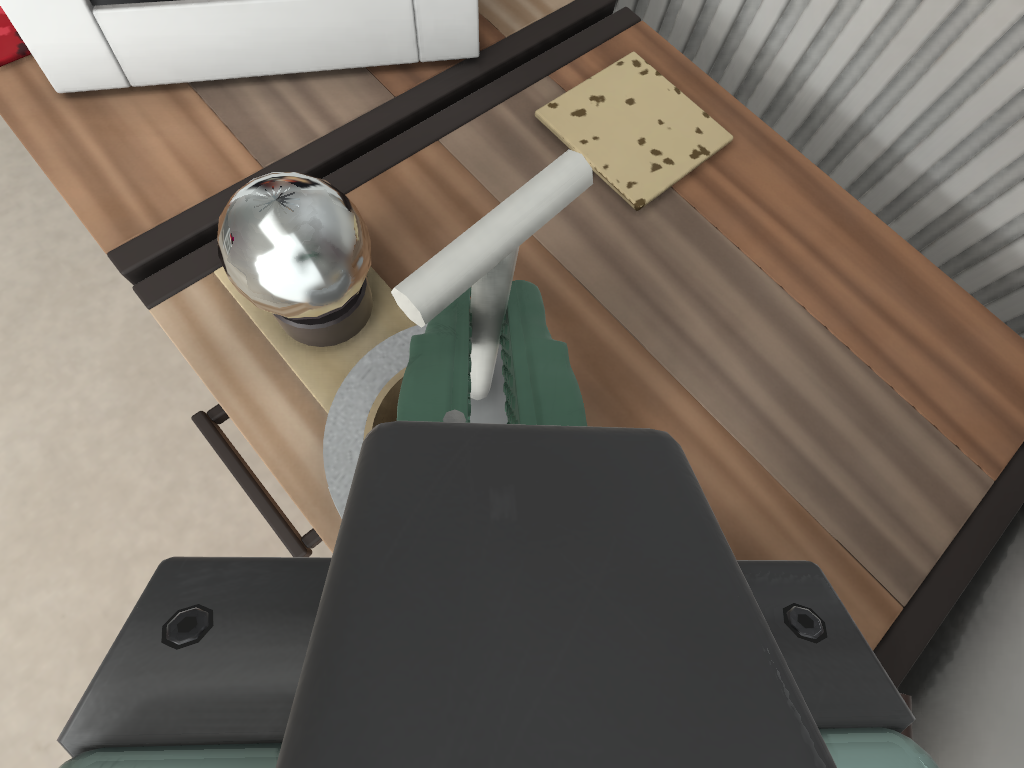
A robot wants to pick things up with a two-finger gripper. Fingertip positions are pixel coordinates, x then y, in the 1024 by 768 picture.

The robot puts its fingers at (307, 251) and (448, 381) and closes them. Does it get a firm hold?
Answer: No

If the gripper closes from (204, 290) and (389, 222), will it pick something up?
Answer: Yes

